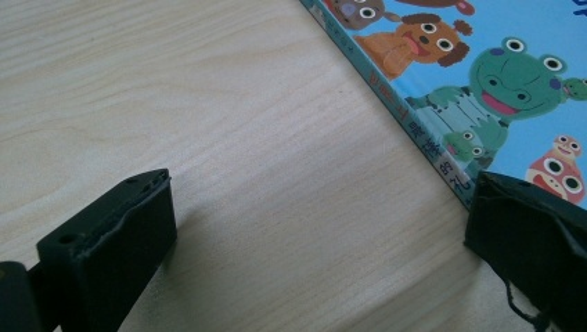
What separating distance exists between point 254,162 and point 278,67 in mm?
45

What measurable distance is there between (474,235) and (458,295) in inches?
0.80

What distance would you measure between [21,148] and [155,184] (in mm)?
79

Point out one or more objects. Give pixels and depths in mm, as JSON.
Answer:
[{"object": "book", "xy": [499, 89], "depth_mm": 119}]

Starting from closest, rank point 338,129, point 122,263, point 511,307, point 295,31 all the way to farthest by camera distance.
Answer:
point 122,263
point 511,307
point 338,129
point 295,31

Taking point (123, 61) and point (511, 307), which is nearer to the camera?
point (511, 307)

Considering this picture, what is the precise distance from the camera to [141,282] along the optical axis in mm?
70

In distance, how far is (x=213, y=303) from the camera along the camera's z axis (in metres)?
0.092

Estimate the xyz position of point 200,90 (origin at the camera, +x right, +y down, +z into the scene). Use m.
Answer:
(-0.039, -0.031, 0.124)

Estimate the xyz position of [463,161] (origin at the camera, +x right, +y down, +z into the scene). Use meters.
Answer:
(0.059, -0.002, 0.104)

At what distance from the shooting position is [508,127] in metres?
0.111

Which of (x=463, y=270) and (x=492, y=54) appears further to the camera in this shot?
(x=492, y=54)

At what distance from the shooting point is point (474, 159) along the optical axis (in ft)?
0.321

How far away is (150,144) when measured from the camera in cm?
11.4

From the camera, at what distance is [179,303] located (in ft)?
0.303

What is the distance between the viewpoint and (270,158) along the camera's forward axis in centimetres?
11.1

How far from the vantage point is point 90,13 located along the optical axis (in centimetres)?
14.4

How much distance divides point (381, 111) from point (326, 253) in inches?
2.35
